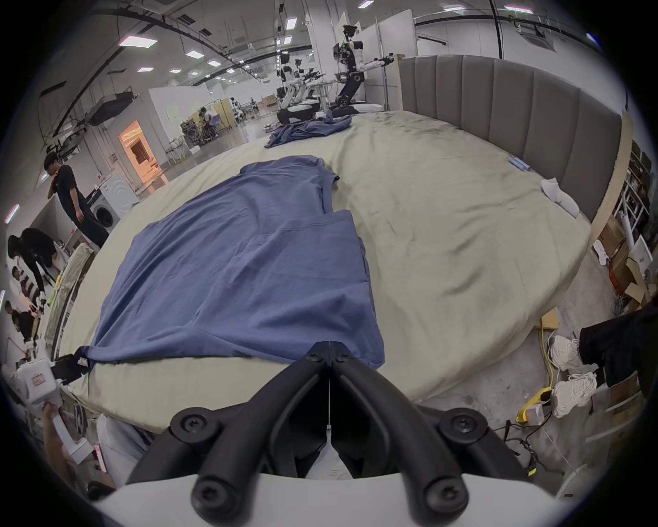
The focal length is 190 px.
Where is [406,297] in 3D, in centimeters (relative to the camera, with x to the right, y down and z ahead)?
(7.8, 3.4, 18.6)

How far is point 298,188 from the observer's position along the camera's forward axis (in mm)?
346

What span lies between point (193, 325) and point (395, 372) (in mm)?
221

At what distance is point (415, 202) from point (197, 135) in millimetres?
7283

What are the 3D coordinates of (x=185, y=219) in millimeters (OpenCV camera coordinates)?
(-340, -106, 375)

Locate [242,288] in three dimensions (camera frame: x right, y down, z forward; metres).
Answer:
(-0.097, 0.028, 0.206)

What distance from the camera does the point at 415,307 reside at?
177mm

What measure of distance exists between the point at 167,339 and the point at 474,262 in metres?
0.392

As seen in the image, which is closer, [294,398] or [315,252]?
[294,398]

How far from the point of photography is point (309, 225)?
24.2 cm

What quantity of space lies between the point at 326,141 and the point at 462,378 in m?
0.681

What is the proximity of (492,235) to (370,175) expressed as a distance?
0.819 feet

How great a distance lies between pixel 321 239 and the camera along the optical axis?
227 millimetres

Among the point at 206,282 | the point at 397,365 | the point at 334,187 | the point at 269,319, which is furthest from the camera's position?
the point at 334,187

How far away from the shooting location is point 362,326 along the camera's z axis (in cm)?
16.0

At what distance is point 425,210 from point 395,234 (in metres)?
0.077

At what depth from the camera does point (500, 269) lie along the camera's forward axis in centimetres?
18.1

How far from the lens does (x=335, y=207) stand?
0.303 meters

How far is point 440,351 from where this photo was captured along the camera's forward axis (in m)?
0.145

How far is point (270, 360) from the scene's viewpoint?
0.165 metres

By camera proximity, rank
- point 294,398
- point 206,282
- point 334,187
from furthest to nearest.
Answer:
point 334,187
point 206,282
point 294,398

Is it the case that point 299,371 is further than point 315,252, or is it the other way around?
point 315,252

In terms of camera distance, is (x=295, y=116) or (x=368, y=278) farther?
(x=295, y=116)
